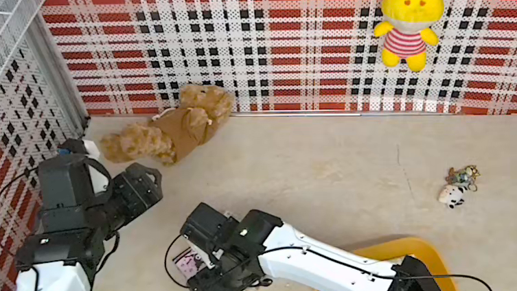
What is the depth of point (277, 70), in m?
1.203
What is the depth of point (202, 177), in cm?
112.2
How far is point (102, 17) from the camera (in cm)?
106.5
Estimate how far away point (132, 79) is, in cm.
120.9
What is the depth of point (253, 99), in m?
1.279
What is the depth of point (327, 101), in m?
1.285
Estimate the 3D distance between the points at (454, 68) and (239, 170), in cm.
56.2
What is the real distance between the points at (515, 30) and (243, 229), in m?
0.785
